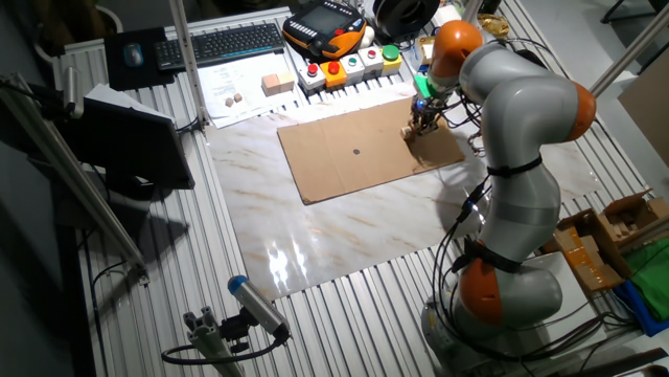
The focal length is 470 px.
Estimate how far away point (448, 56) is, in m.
1.206
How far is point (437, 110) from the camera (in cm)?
144.5
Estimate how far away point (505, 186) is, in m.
0.939
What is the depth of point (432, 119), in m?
1.477
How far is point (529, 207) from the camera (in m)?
0.921
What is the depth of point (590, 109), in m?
0.894
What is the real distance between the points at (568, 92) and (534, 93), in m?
0.067
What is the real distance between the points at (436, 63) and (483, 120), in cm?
39.2
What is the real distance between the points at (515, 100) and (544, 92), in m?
0.054
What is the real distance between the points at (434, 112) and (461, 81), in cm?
33.8
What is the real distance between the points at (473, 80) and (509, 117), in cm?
21.2
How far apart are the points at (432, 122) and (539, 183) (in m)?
0.607
